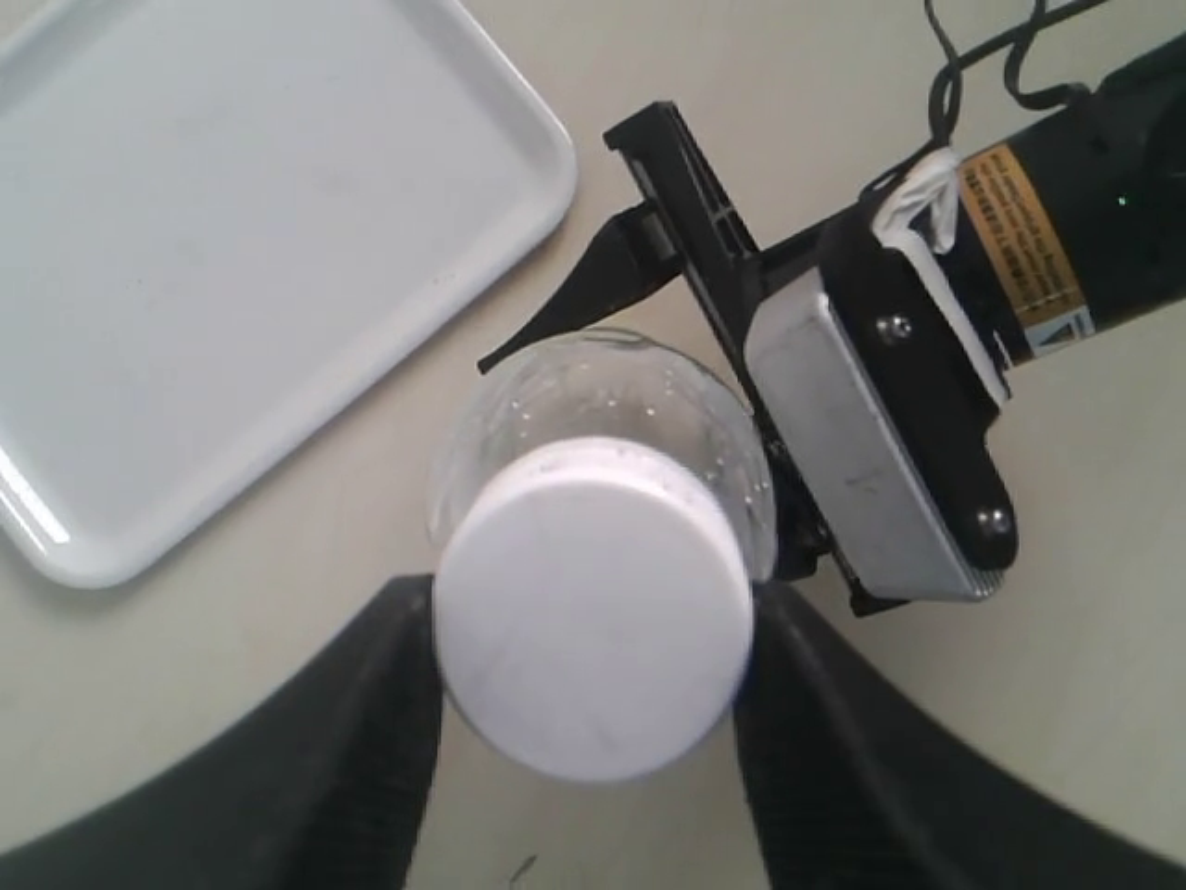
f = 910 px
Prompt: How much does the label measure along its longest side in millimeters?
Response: around 50mm

